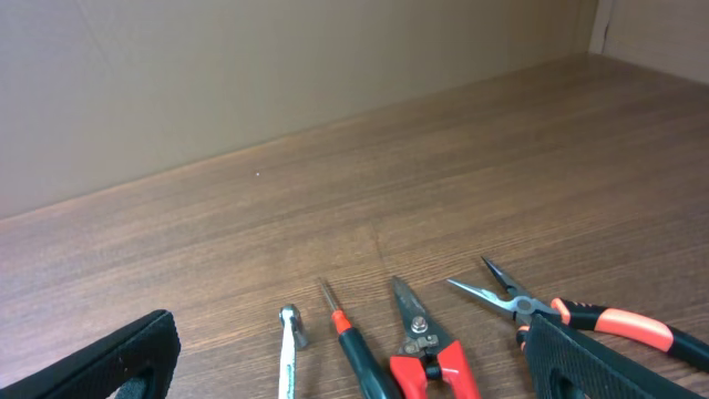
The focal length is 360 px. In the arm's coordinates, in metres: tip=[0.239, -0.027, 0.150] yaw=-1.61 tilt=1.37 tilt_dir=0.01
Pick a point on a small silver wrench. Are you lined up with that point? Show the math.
Small silver wrench: at (290, 344)
Spot straight below the gripper: below the image
Gap right in the image ~ -0.076 m
Gap up in the image ~ 0.093 m
Image right, in the arm's axes = (cos(yaw), sin(yaw)) = (cos(-1.61), sin(-1.61)) = (-0.039, -0.999)
Image up, in the arm's axes = (-sin(yaw), cos(yaw)) = (0.999, -0.039)
Move = gap right * image right + gap up * image up = -0.076 * (-0.039, -0.999) + 0.093 * (0.999, -0.039) = (0.096, 0.072) m
Target = tip + move = (0.239, -0.027) + (0.096, 0.072) = (0.335, 0.045) m
Length of the move = sqrt(0.096**2 + 0.072**2) = 0.120 m
Lined up (within 0.02 m)? 0.120 >= 0.02, so no
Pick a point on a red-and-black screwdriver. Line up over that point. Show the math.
Red-and-black screwdriver: at (349, 331)
Spot straight below the gripper: below the image
Gap right in the image ~ -0.033 m
Gap up in the image ~ 0.104 m
Image right, in the arm's axes = (cos(yaw), sin(yaw)) = (cos(-1.61), sin(-1.61)) = (-0.039, -0.999)
Image up, in the arm's axes = (-sin(yaw), cos(yaw)) = (0.999, -0.039)
Move = gap right * image right + gap up * image up = -0.033 * (-0.039, -0.999) + 0.104 * (0.999, -0.039) = (0.105, 0.029) m
Target = tip + move = (0.239, -0.027) + (0.105, 0.029) = (0.344, 0.002) m
Length of the move = sqrt(0.105**2 + 0.029**2) = 0.109 m
Lined up already (within 0.02 m)? 0.109 >= 0.02, so no
